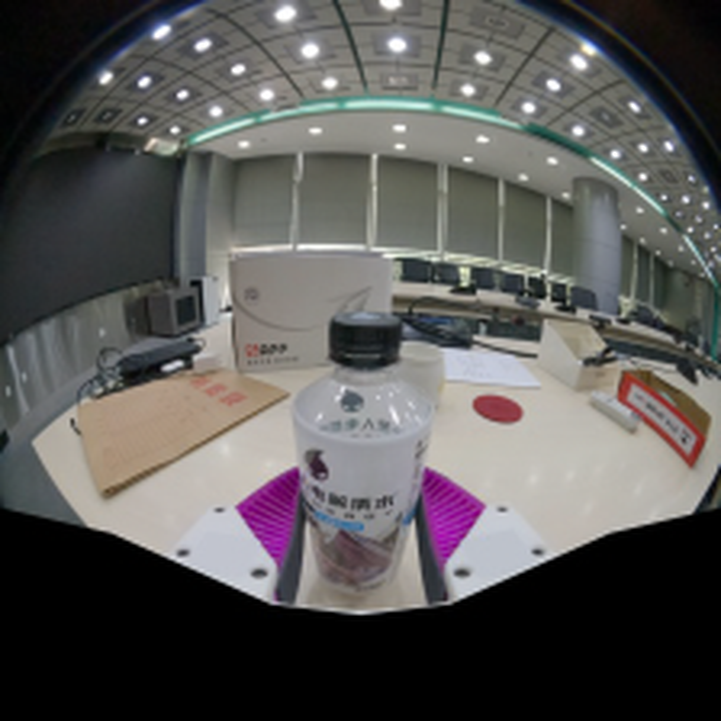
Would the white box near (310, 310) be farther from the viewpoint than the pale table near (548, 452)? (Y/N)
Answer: Y.
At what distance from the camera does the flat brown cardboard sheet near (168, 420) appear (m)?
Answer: Its depth is about 0.332 m.
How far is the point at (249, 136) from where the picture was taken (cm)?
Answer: Close to 303.0 cm.
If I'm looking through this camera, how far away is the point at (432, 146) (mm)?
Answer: The point at (432, 146) sits about 3518 mm away.
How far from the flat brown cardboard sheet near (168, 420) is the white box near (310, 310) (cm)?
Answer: roughly 31.3 cm
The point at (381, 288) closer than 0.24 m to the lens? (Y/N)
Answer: N.
